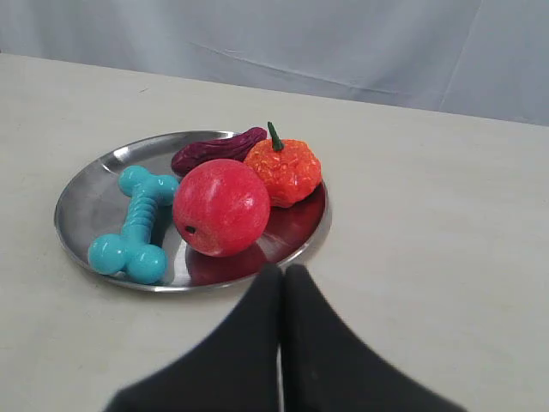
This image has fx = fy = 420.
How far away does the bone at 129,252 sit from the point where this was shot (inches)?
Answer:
13.2 inches or so.
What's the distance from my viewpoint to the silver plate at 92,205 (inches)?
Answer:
Roughly 16.5 inches.
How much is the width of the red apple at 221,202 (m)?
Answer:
Close to 0.080 meters.
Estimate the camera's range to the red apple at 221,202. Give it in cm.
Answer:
About 32.7 centimeters.
